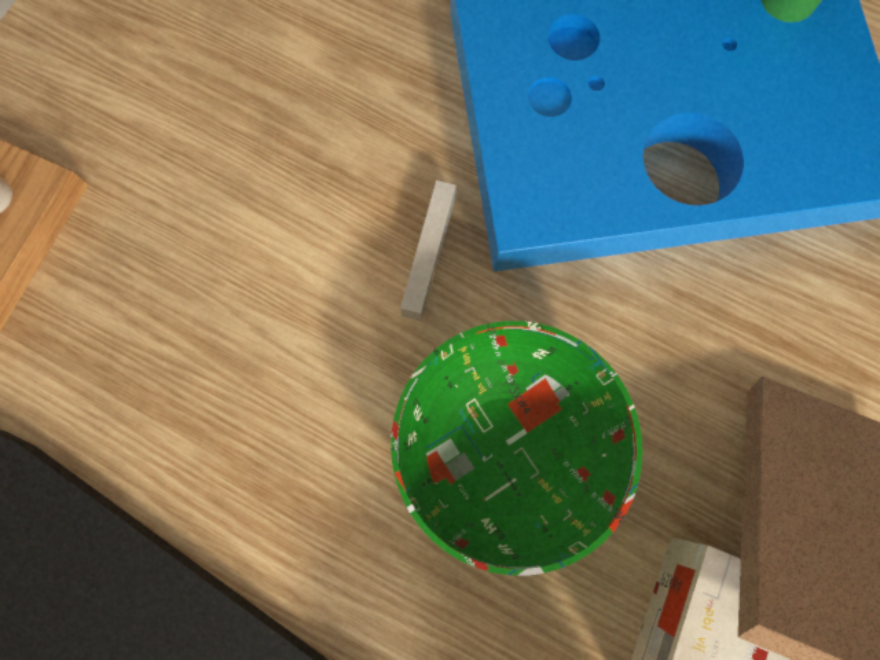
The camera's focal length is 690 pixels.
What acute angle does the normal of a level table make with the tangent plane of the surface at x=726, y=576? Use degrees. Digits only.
90
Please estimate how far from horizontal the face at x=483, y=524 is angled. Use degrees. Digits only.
47
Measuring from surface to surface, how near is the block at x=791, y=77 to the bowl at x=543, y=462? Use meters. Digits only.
0.037
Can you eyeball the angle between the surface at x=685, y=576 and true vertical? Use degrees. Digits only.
0
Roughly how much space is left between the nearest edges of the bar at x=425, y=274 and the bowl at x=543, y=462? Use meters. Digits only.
0.028
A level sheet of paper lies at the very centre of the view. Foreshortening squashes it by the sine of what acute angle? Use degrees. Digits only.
77
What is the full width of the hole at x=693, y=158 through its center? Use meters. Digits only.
0.047
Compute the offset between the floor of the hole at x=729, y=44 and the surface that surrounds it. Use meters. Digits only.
0.004
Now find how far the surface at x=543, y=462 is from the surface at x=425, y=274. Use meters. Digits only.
0.102
